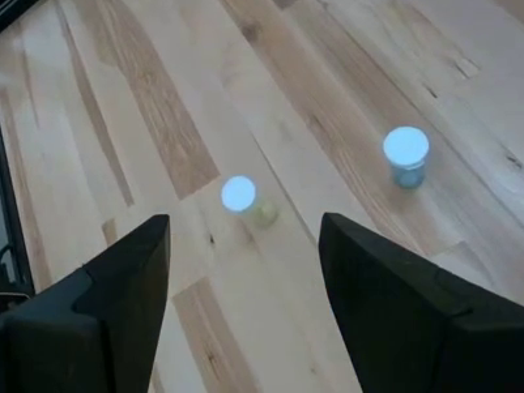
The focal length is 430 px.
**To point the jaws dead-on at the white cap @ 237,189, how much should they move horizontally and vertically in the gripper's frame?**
1.1cm right; 7.4cm down.

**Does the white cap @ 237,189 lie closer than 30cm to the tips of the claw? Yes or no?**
Yes.

